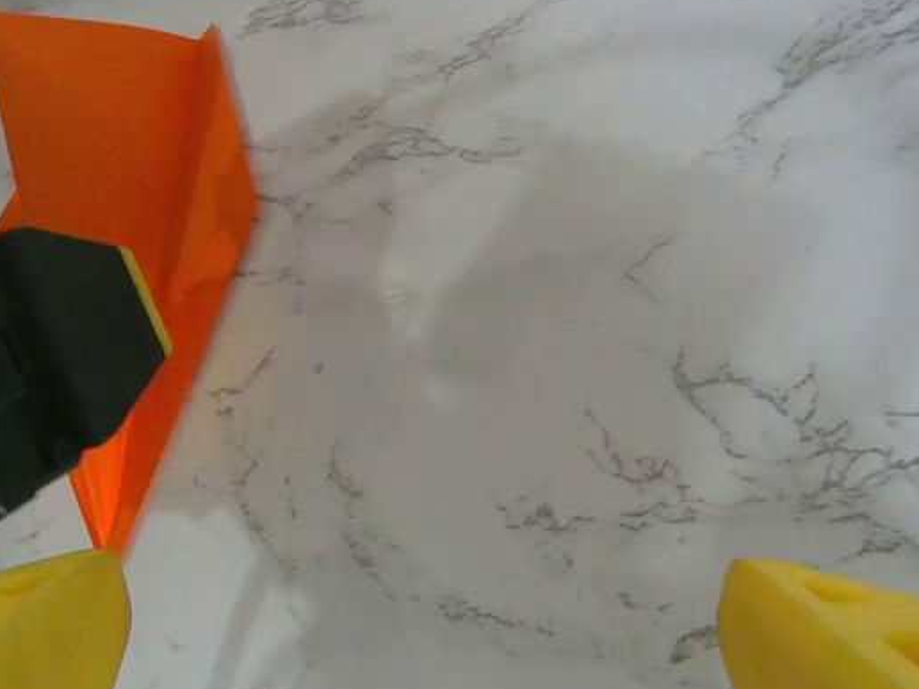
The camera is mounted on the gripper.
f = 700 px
The left/right gap between the gripper fingers and the creased bright orange paper sheet near (173, 193) measures 94 millimetres to the left.
Looking through the camera, the creased bright orange paper sheet near (173, 193) is about 259 millimetres away.
In the wrist view, the vertical jog that puts the tool tip in line with the creased bright orange paper sheet near (173, 193) is 7 millimetres up.
